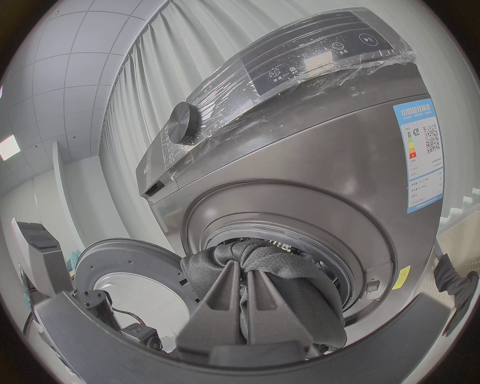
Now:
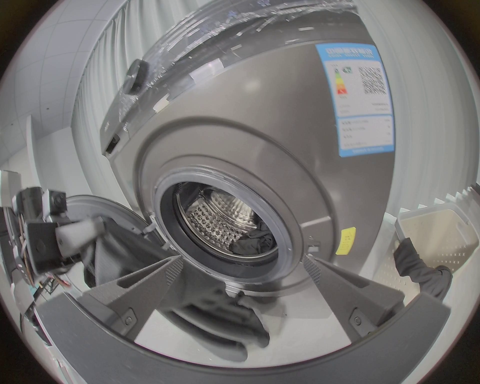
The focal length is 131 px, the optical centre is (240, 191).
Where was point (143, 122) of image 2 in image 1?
[197, 176]
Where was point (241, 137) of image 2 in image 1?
[320, 200]
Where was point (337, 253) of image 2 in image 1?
[393, 288]
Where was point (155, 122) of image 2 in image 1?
[213, 178]
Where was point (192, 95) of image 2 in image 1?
[265, 156]
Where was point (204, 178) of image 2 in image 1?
[274, 237]
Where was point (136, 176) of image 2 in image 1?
[184, 224]
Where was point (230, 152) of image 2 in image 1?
[305, 214]
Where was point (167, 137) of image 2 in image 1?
[227, 193]
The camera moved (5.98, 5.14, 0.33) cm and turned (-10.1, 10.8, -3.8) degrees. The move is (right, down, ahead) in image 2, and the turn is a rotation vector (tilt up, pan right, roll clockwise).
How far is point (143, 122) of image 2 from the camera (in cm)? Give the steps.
In image 1: (197, 176)
Lens distortion: too large to triangulate
Estimated depth ≈ 16.5 cm
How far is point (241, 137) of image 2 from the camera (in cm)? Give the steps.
In image 1: (320, 200)
Lens distortion: too large to triangulate
Estimated depth ≈ 14.0 cm
